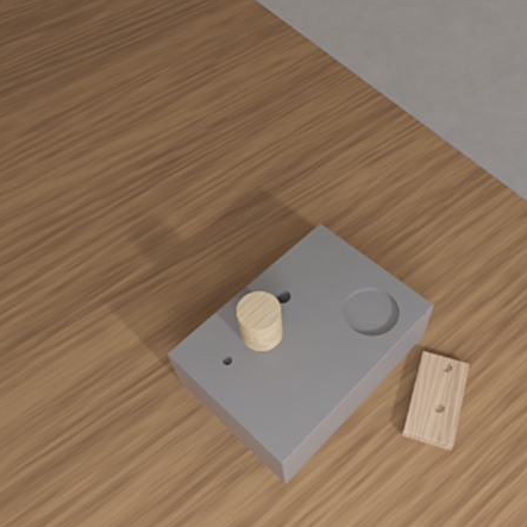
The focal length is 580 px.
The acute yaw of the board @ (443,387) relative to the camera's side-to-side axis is 70 degrees.
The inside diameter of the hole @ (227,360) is 0.008 meters.
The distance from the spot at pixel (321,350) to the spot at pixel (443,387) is 0.113 meters.
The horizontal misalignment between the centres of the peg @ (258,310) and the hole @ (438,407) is 0.151 meters.
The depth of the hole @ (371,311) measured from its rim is 0.005 meters.
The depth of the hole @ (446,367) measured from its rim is 0.003 meters.
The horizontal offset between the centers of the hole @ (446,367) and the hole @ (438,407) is 0.038 meters.
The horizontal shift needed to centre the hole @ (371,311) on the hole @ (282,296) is 0.074 meters.
